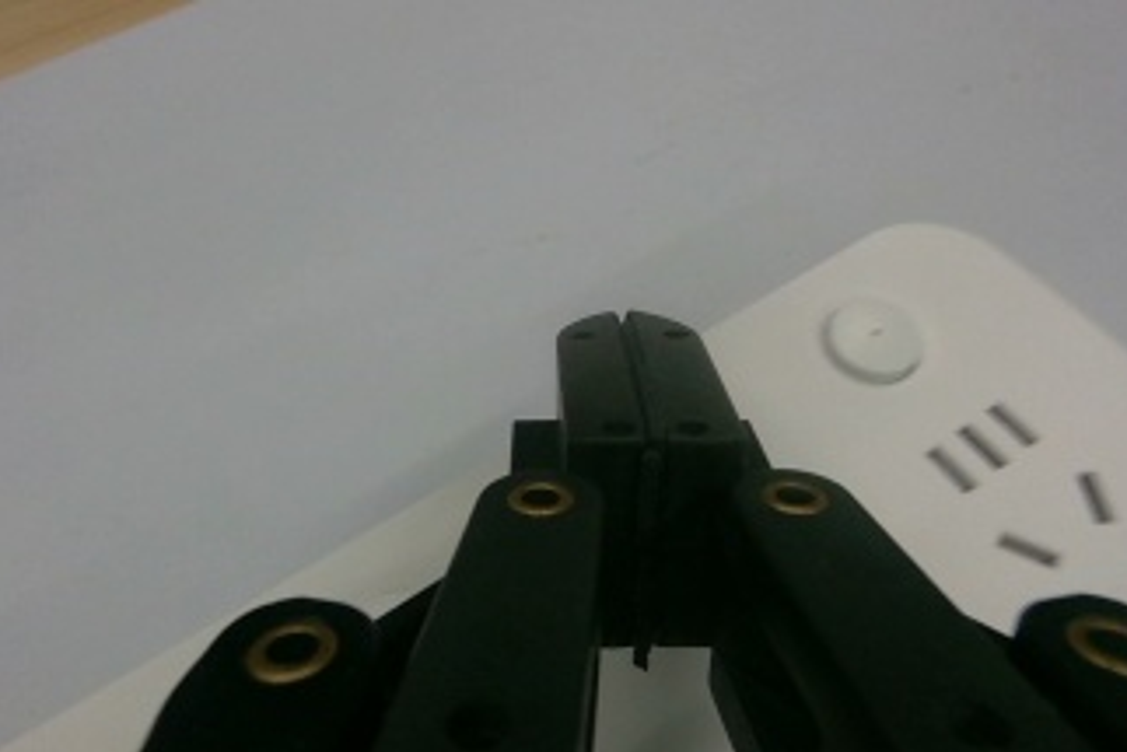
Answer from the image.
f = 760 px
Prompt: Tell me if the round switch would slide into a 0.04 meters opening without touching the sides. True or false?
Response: true

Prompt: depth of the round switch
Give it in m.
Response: 0.120 meters

